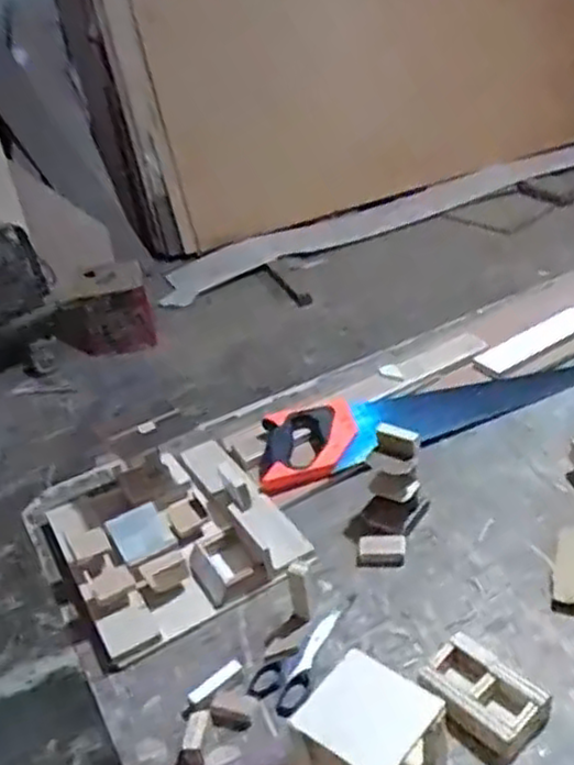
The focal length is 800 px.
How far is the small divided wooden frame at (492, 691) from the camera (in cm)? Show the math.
Edges: (433, 655), (535, 737)
Physical span across the view ≈ 12.4 cm
Span in pixels = √((535 - 433)² + (737 - 655)²) = 131 px
Distance from the camera = focal length × physical span / span in pixels = 800 × 12.4 / 131 = 75.7 cm
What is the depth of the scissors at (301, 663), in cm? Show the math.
Edges: (356, 595), (276, 702)
Physical span across the view ≈ 14.0 cm
Span in pixels = √((356 - 276)² + (702 - 595)²) = 134 px
Distance from the camera = focal length × physical span / span in pixels = 800 × 14.0 / 134 = 83.6 cm
